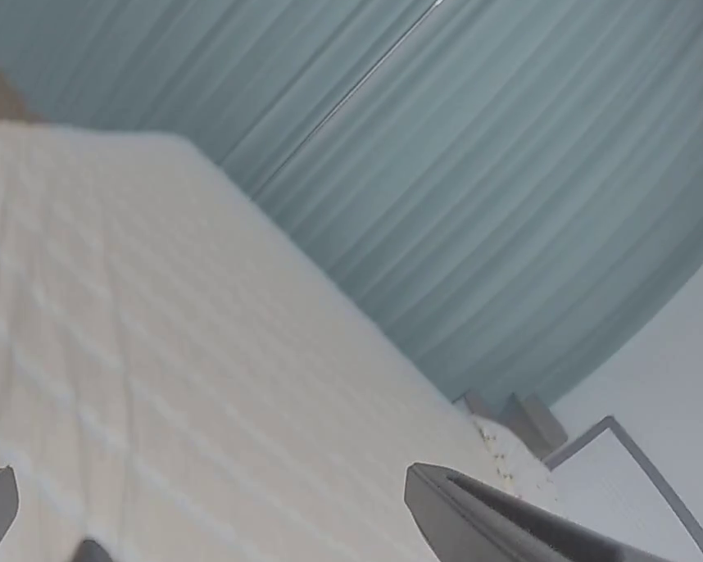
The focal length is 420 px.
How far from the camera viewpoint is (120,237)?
53.4 cm

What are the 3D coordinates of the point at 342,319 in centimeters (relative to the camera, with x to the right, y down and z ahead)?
(-2.2, 10.6, 120.8)

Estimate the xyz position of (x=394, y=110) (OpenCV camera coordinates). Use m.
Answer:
(0.184, -0.637, 1.589)

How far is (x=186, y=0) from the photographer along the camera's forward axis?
1370mm

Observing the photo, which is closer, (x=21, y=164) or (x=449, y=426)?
(x=21, y=164)

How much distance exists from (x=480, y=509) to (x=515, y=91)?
5.943 feet

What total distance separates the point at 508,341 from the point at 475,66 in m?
1.14

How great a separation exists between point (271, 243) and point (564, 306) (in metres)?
1.40

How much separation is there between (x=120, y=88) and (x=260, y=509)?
1674 mm

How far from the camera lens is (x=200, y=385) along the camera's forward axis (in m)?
0.46

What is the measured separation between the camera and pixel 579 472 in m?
1.65

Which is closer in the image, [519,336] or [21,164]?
[21,164]

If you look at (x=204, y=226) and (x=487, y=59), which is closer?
(x=204, y=226)

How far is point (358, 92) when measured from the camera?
1554mm

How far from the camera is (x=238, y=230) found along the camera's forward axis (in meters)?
1.01

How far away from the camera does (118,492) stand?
27.5 centimetres

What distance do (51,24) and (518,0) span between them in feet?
6.25

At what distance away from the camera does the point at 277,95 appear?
153.0 cm

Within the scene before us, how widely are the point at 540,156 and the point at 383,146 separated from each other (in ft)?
2.09

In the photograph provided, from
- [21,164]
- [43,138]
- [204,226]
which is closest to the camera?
[21,164]

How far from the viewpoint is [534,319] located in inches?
75.50

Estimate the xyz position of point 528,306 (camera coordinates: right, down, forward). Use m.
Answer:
(0.774, 0.112, 1.892)

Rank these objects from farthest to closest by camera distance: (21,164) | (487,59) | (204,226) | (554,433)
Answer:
1. (554,433)
2. (487,59)
3. (204,226)
4. (21,164)
